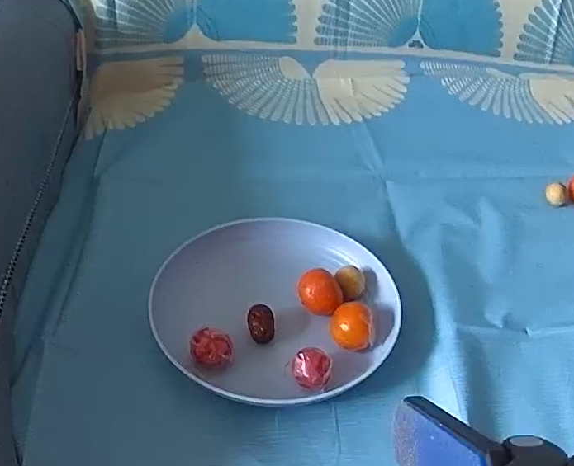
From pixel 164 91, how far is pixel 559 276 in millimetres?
513

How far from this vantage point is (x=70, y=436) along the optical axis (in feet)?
1.243

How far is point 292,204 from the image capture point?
0.603 meters

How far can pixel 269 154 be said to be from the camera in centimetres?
66.5

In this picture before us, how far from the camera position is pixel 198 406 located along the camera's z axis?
0.415 meters

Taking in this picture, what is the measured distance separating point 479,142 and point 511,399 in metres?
0.353

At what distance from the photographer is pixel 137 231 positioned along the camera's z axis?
0.552 metres

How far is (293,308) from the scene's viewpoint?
488mm

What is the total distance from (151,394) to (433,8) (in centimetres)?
63.2

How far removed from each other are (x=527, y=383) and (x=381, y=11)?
0.535m

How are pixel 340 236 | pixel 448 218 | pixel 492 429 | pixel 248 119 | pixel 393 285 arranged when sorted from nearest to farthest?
pixel 492 429 → pixel 393 285 → pixel 340 236 → pixel 448 218 → pixel 248 119

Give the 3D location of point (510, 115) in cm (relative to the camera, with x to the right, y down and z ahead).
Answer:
(28.9, -15.0, 74.2)

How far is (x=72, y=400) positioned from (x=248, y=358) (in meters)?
0.132

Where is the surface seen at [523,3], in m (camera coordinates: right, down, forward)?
(0.345, -0.324, 0.790)

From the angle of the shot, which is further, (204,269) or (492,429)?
(204,269)

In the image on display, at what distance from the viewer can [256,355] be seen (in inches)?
17.73

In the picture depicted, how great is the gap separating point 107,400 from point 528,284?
36.9cm

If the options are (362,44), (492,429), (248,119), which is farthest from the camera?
(362,44)

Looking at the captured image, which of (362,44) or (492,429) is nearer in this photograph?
(492,429)

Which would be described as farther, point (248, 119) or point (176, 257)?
point (248, 119)

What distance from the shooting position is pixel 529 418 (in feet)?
1.364

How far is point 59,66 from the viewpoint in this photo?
0.647 meters

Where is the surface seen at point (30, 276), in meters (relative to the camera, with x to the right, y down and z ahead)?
(-0.221, 0.037, 0.498)
